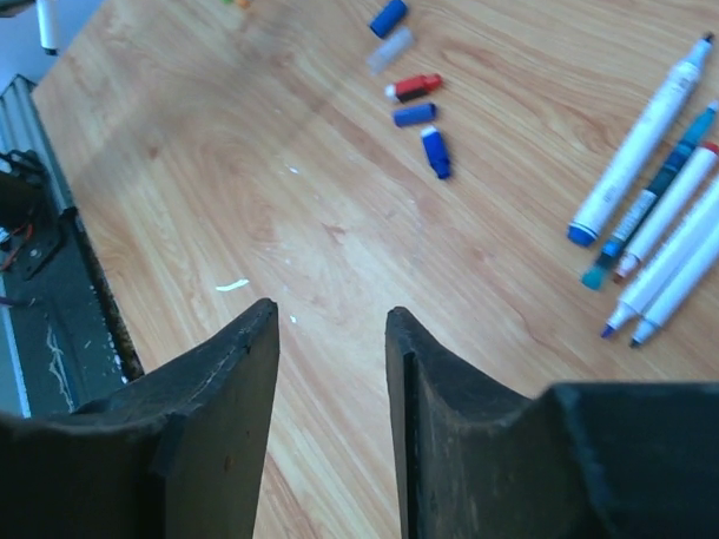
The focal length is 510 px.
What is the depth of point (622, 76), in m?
0.305
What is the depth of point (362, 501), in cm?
30.0
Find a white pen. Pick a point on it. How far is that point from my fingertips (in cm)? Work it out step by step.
Where the fingertips would meet: at (330, 314), depth ≈ 14.9 cm
White pen: at (666, 103), depth ≈ 27.3 cm
Forward = object depth - fingertip depth = 27.3 - 14.9 = 12.4 cm
Right of the fingertips ≈ 17.8 cm
Down from the fingertips ≈ -10.0 cm
Total distance = √(forward² + right² + down²) = √(12.4² + 17.8² + (-10.0)²) = 23.9 cm
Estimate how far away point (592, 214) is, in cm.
27.3
